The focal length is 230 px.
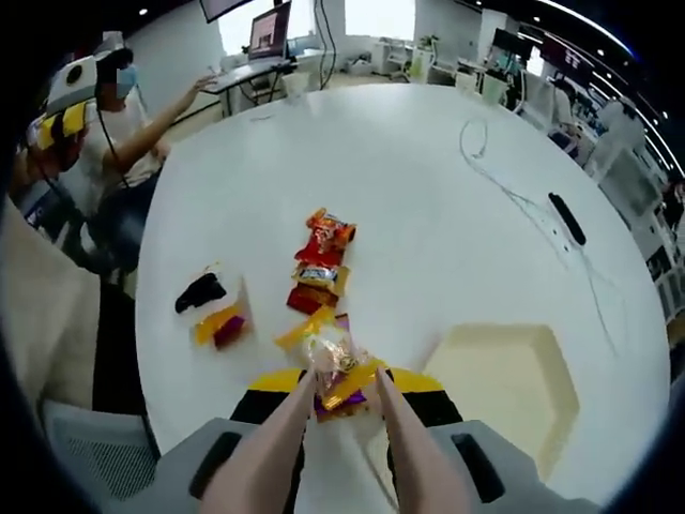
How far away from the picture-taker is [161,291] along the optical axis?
21.0cm

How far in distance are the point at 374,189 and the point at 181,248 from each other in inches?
10.55

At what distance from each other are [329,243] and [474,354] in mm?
161

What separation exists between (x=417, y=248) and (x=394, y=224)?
0.040 m

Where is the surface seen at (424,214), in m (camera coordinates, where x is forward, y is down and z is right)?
(0.256, -0.060, 0.093)

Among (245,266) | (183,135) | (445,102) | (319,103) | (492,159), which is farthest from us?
(183,135)

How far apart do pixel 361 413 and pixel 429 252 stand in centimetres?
17.1

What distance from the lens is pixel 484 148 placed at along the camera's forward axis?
1.152ft

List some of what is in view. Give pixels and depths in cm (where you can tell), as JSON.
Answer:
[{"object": "pale square container", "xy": [503, 381], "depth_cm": 15.2}, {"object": "clear snack packet", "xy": [335, 369]}, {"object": "white table", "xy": [428, 203], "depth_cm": 26.5}]

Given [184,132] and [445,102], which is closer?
[445,102]

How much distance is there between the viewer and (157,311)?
0.646 feet

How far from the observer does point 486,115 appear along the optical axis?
482mm

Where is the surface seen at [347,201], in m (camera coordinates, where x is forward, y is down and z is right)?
(0.268, -0.077, 0.001)

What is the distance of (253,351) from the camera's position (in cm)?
18.0

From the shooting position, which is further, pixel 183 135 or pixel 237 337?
pixel 183 135

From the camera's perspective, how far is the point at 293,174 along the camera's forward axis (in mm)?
302

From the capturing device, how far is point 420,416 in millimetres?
63

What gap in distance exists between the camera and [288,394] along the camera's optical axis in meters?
0.077
